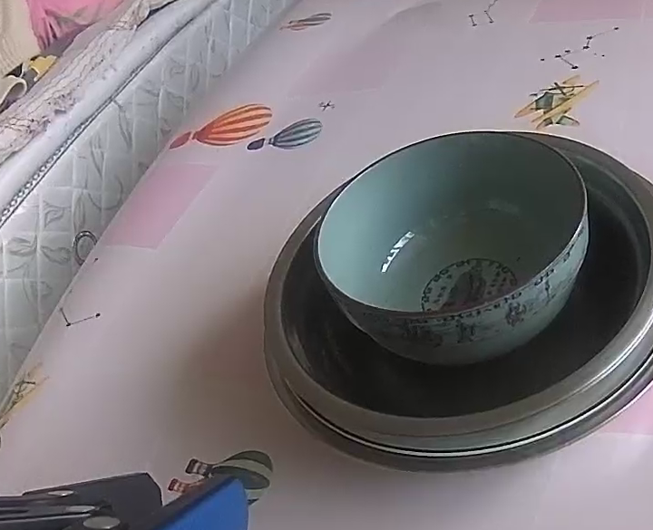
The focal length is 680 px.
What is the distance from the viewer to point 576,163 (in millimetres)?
296

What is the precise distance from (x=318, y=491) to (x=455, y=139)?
0.575 feet

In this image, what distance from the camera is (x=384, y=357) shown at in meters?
0.283

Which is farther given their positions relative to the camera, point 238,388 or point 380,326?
point 238,388

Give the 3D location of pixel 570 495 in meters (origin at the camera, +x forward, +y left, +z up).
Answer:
(0.241, -0.093, -0.090)

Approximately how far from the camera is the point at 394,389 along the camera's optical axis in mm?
269

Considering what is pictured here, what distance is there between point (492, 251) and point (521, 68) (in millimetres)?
249

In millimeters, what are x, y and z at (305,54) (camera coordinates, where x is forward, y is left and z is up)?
(652, 26, 208)

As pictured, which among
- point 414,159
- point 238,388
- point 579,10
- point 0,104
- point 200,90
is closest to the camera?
point 414,159

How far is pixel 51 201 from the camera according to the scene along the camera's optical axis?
2.597ft

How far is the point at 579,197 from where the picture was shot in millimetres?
256

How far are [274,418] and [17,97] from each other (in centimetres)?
75.6

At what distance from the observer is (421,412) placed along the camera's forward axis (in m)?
0.256

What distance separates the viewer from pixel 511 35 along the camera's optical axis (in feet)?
1.793

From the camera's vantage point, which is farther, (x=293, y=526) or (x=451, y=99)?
(x=451, y=99)

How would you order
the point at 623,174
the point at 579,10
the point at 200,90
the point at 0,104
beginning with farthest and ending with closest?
the point at 200,90 → the point at 0,104 → the point at 579,10 → the point at 623,174

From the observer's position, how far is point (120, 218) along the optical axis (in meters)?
0.537

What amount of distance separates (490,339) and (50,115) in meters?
0.704

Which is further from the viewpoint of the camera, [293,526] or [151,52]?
[151,52]

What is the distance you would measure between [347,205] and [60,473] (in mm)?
224

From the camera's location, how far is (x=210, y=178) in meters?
0.530

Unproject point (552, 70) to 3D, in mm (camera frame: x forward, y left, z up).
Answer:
(483, -167, 152)

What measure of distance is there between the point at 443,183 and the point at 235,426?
159 mm
